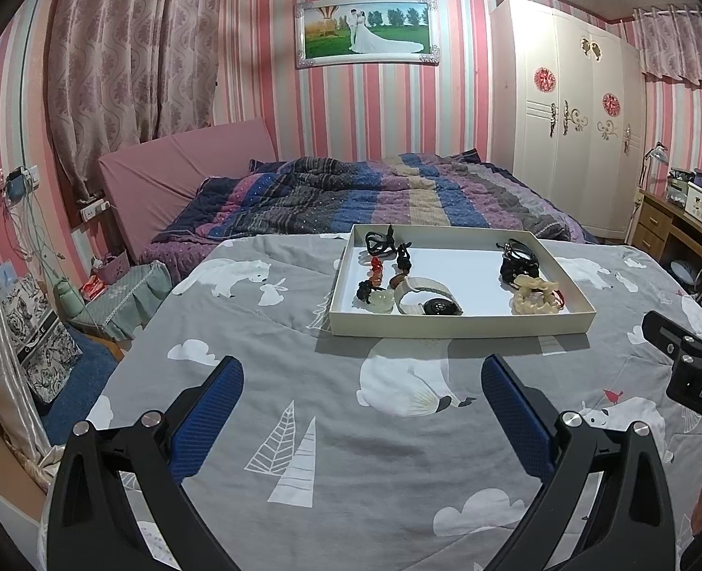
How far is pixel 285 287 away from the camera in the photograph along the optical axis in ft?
1.346

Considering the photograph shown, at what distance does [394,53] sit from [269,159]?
1.625 m

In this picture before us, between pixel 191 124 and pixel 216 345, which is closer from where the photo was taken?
pixel 216 345

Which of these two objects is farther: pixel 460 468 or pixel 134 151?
pixel 134 151

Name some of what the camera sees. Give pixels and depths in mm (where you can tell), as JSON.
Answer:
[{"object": "shallow white box tray", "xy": [459, 327], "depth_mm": 296}, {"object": "white wardrobe", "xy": [572, 109], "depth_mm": 1562}, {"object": "cream bracelet", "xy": [534, 297]}, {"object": "stool", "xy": [116, 293], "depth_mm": 962}, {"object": "white-strap watch", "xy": [426, 297], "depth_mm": 372}]

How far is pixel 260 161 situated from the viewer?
2451 millimetres

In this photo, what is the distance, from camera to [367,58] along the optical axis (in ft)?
6.960

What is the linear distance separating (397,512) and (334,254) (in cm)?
38.8

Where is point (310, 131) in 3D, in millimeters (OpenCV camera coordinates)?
(-423, -1549, 2622)

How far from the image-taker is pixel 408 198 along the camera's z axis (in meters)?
1.393

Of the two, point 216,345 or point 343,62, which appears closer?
point 216,345

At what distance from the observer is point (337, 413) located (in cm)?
24.0

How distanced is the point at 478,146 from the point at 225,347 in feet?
9.759

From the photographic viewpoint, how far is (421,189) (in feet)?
5.116

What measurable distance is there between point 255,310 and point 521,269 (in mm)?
395

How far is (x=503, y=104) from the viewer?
193.8cm

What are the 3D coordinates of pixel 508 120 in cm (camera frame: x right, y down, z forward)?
(133.5, -140.1, 192.5)

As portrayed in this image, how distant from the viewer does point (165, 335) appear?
1.063 ft
